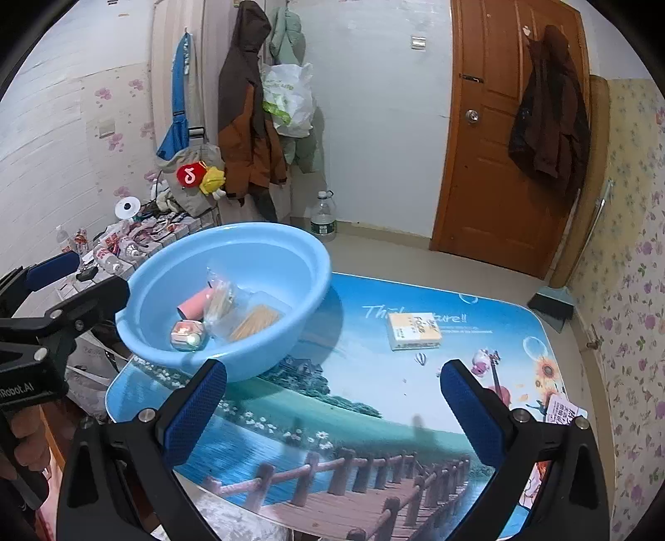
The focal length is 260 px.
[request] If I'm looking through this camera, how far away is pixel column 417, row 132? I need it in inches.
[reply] Close to 47 inches.
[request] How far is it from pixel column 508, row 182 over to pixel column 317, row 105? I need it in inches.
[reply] Roughly 49 inches.
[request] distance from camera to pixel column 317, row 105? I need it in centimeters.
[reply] It's about 128 centimeters away.
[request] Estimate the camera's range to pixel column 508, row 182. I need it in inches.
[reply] Roughly 45 inches from the viewpoint.
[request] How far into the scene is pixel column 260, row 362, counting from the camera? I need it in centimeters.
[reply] 22 centimeters.
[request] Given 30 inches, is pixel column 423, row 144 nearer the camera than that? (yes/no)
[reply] no
